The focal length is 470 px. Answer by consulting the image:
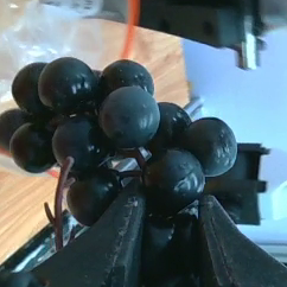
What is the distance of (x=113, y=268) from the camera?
0.086m

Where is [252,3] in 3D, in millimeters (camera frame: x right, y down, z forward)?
(54, -69, 225)

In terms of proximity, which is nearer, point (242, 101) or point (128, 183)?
point (128, 183)

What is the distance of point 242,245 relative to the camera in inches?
3.81

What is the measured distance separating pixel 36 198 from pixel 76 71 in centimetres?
24.8

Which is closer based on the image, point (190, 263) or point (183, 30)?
point (190, 263)

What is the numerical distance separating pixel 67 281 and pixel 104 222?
0.036 metres

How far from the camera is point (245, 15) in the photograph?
22.9 centimetres

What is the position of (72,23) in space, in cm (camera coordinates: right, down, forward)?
(-4.5, -7.7, 29.9)

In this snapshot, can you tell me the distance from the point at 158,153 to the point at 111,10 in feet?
0.489

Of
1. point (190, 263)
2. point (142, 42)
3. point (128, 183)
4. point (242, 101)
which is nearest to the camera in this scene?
point (190, 263)

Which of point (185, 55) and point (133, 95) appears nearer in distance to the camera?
point (133, 95)

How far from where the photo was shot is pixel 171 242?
0.414 ft

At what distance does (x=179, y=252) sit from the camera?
126mm

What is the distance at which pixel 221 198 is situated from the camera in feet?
1.563

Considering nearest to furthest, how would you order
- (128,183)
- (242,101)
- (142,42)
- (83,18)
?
(128,183), (83,18), (142,42), (242,101)

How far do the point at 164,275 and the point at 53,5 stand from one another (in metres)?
0.199

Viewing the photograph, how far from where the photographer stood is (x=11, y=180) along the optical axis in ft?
1.141

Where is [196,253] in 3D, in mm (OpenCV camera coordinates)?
(14, 30, 126)

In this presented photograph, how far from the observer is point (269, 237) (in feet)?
2.845

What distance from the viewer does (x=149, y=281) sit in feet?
0.402

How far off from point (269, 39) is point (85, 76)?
662mm

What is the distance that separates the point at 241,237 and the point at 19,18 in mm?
285
